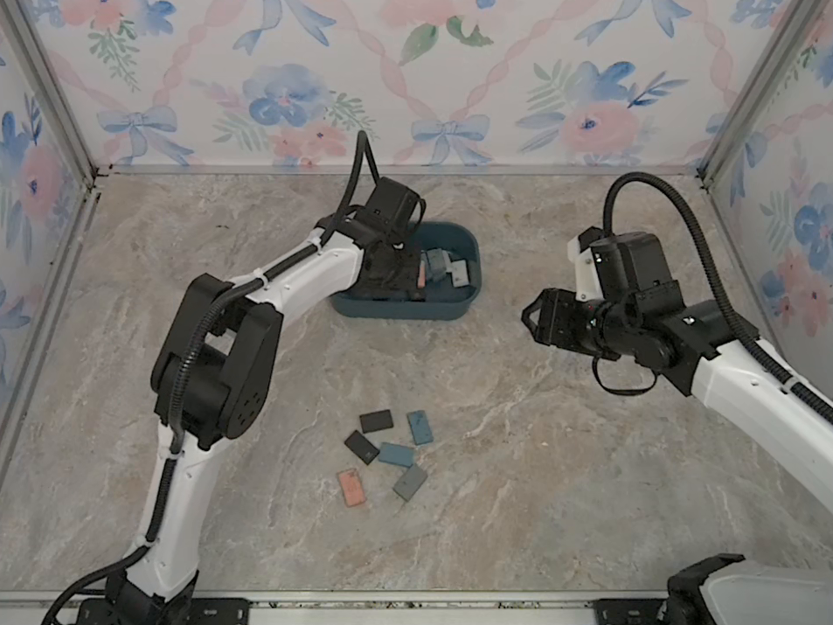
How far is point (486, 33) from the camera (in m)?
1.048
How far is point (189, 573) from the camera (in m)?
0.665
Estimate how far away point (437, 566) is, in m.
0.805
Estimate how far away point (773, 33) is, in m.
1.030
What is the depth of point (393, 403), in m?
0.939
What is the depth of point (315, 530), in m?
0.831
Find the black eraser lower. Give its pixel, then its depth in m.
(358, 442), 0.900 m
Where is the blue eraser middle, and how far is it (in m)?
(419, 420), 0.916 m
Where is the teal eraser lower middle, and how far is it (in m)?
(406, 455), 0.895 m
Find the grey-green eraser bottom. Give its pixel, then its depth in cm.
(409, 484), 86.0 cm
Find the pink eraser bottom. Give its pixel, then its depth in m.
(350, 486), 0.857 m
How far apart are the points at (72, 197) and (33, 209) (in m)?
0.148
